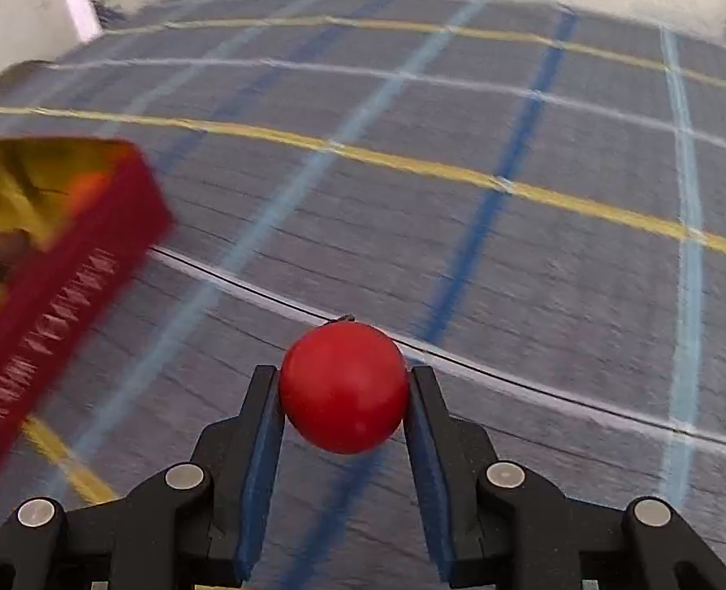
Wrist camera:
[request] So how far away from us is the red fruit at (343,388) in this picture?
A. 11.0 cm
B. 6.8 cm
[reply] A.
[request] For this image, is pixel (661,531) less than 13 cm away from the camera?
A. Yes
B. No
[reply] A.
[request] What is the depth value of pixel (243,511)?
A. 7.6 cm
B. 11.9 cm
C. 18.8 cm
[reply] A.
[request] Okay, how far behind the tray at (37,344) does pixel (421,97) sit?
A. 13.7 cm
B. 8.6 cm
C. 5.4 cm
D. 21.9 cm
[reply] A.
